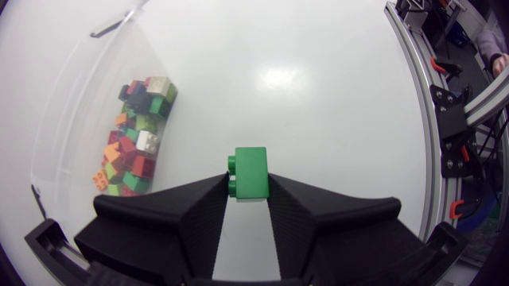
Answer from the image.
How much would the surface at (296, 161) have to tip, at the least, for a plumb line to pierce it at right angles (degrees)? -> 0 degrees.
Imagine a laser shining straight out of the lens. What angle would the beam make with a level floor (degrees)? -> 72 degrees.
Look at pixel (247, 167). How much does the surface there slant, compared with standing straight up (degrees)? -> 70 degrees.
